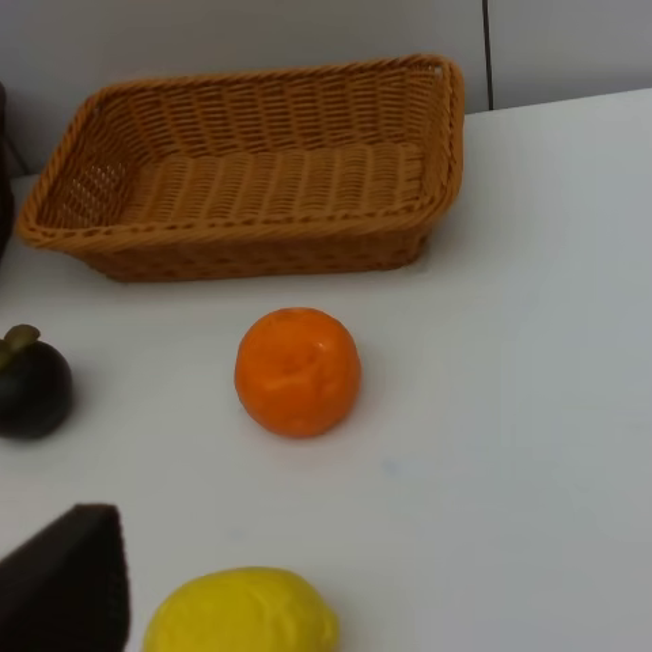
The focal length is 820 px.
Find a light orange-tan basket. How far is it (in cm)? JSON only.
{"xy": [247, 178], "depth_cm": 65.2}
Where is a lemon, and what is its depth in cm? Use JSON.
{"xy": [242, 611], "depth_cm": 34.5}
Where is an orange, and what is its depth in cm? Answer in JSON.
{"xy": [298, 372], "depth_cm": 44.5}
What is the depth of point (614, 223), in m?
0.57
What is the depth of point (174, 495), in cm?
45.7
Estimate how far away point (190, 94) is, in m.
0.65
